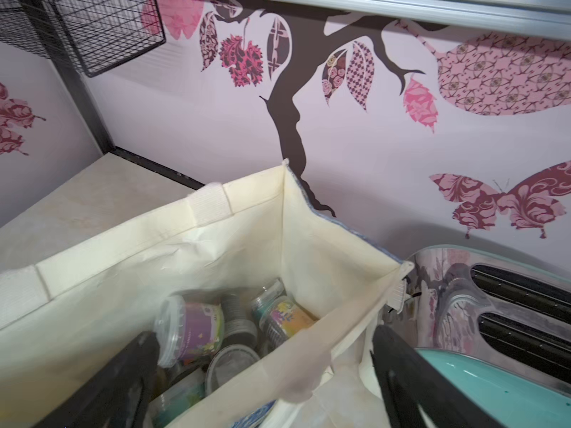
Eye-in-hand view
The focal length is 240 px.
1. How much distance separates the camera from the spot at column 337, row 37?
About 0.325 m
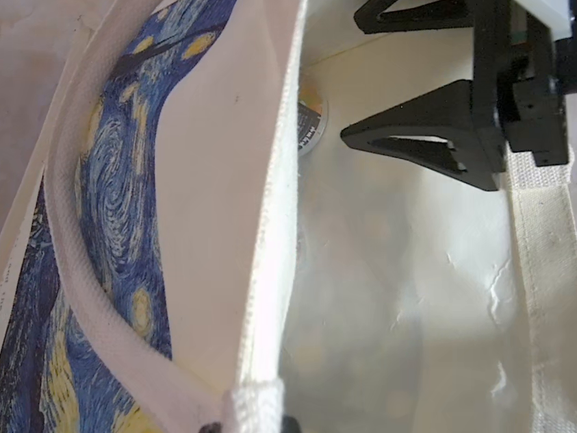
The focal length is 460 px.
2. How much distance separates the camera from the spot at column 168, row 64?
About 0.161 m
